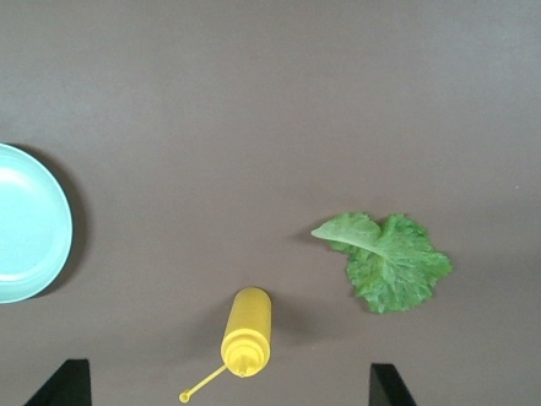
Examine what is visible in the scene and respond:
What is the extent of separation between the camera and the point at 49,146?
1.881 feet

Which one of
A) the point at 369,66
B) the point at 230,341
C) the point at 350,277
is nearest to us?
the point at 230,341

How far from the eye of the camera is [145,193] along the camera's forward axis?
1.896ft

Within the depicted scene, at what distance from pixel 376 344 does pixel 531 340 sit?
19.3 cm

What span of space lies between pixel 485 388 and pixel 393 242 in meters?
0.232

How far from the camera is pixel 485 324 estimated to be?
0.590 m

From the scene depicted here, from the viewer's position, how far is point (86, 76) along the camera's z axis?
0.560 meters

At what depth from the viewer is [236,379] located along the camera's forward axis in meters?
0.610

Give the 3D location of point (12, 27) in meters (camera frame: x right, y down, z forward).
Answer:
(-0.306, -0.208, 0.554)

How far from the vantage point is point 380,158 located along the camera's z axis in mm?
564

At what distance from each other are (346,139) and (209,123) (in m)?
0.164

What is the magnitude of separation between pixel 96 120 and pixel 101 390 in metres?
0.350

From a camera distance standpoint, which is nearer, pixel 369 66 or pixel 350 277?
pixel 369 66

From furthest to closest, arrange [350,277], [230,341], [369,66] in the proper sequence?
[350,277] > [369,66] > [230,341]

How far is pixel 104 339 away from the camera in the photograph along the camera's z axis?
608 millimetres

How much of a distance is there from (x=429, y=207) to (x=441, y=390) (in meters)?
0.237

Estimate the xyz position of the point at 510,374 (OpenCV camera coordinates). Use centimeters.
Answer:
(30.3, 21.7, 59.8)

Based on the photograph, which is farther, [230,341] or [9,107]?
[9,107]

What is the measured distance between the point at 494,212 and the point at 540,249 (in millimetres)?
73

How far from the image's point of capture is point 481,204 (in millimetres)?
568

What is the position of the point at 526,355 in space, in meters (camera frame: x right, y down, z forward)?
(0.321, 0.190, 0.594)

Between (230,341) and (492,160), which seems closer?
(230,341)

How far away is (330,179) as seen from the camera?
56.9 cm
